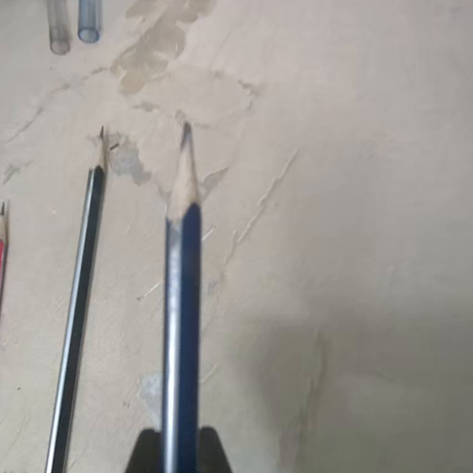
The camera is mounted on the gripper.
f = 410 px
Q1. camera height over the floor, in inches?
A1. 5.4 inches

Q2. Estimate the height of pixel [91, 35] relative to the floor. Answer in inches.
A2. 0.0 inches

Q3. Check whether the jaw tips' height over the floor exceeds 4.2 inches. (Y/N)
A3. N

